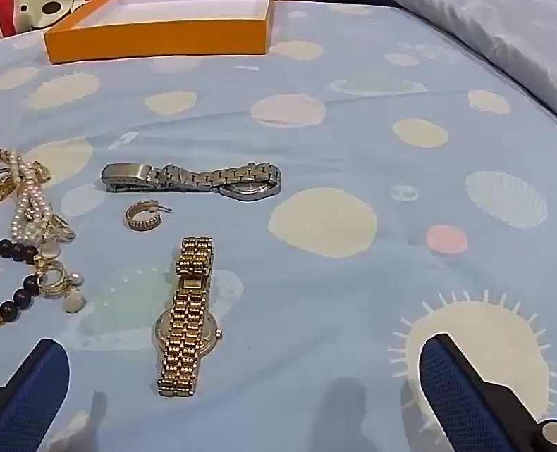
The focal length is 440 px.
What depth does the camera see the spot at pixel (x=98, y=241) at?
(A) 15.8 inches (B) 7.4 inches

B

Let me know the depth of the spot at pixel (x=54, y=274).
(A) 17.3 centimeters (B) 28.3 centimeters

A

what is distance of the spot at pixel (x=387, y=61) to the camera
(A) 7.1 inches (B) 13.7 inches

B

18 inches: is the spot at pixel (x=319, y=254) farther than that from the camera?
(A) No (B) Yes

A

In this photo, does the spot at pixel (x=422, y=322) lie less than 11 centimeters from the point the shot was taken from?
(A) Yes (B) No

B

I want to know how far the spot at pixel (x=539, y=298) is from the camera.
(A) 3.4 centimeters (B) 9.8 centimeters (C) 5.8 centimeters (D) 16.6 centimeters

D

